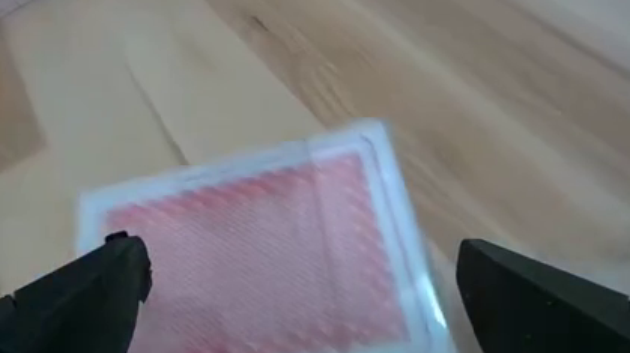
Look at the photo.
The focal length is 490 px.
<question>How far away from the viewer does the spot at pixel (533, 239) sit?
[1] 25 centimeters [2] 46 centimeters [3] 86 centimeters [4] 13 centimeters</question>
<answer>4</answer>
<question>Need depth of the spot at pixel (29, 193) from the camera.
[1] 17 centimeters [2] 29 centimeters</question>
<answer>1</answer>
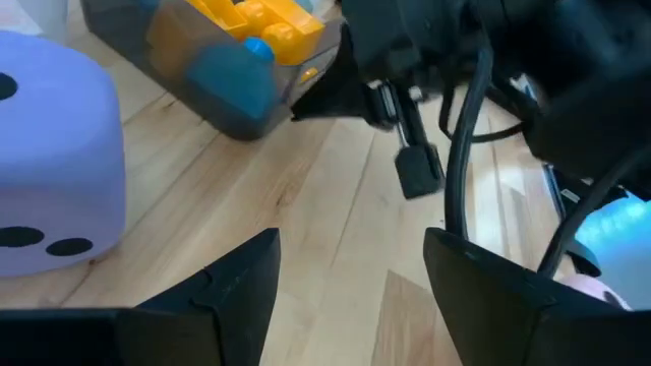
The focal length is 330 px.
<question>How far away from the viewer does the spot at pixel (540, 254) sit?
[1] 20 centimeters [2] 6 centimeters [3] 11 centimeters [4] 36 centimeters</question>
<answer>4</answer>
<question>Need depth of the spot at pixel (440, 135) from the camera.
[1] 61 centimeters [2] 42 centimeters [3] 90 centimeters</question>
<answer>2</answer>
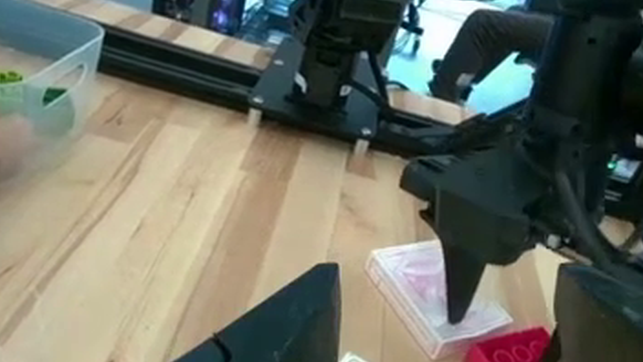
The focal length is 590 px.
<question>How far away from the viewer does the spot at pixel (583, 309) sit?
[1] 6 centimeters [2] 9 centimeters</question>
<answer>2</answer>
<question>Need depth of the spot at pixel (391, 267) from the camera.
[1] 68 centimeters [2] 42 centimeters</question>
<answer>2</answer>
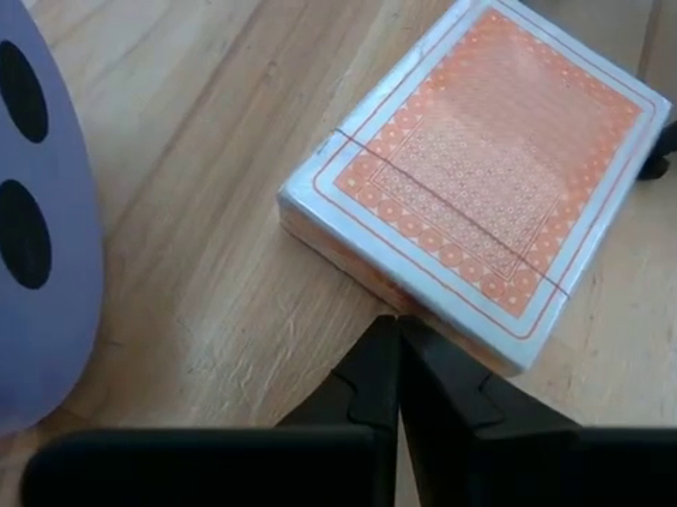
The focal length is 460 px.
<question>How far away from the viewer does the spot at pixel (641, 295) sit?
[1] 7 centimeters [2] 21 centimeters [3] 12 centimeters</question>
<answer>3</answer>
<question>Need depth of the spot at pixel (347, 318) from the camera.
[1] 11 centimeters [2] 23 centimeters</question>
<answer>1</answer>
